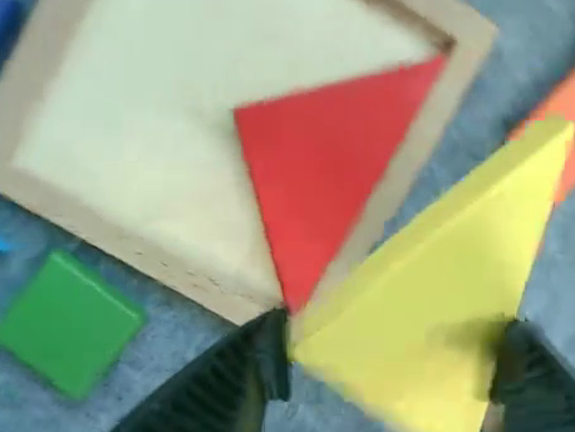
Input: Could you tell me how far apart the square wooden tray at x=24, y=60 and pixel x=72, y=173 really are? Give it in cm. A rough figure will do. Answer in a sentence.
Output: In the real scene, the square wooden tray at x=24, y=60 and pixel x=72, y=173 are separated by 4 cm, point to point.
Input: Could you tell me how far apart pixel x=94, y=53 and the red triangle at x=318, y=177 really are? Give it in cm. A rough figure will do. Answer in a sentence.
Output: In the real scene, pixel x=94, y=53 and the red triangle at x=318, y=177 are separated by 8 cm, point to point.
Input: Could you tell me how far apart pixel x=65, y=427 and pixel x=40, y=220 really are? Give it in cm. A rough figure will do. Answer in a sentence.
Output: In the real scene, pixel x=65, y=427 and pixel x=40, y=220 are separated by 7 cm, point to point.
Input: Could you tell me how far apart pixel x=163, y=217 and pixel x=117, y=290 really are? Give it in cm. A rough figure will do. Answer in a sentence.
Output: In the real scene, pixel x=163, y=217 and pixel x=117, y=290 are separated by 3 cm, point to point.
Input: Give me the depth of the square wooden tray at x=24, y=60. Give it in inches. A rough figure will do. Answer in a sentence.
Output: The square wooden tray at x=24, y=60 lies at roughly 7 in from the camera.
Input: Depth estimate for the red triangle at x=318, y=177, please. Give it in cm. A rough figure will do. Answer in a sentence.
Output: The camera is separated from the red triangle at x=318, y=177 by 18 cm.
